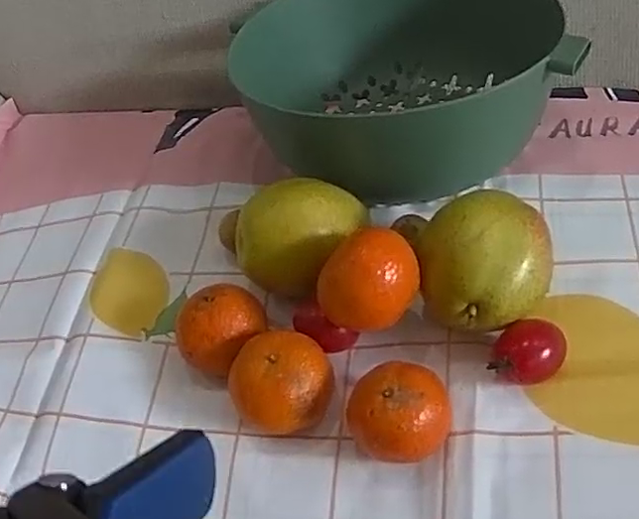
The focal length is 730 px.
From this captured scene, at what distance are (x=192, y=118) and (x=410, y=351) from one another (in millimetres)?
277

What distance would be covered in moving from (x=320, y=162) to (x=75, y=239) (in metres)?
0.179

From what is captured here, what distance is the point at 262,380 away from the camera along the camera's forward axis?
0.317 metres

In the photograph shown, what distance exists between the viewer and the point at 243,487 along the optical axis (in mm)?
321

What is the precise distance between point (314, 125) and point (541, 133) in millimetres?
164

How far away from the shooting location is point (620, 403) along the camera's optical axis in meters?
0.303

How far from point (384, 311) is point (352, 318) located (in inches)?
0.56

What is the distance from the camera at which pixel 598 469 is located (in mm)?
286

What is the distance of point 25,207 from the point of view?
19.90 inches

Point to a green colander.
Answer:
(404, 102)

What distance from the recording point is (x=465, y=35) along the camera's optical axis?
47.3 cm

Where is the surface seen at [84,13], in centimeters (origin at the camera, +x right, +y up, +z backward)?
(-19.0, 19.0, -54.5)

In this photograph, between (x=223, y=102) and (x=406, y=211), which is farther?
(x=223, y=102)

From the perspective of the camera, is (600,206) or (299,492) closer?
(299,492)

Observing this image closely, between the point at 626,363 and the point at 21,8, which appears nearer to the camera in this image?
the point at 626,363

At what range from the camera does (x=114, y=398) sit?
363 millimetres

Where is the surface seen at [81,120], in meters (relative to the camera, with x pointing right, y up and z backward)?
(-0.194, 0.110, -0.574)

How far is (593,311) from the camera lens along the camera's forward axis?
338 mm
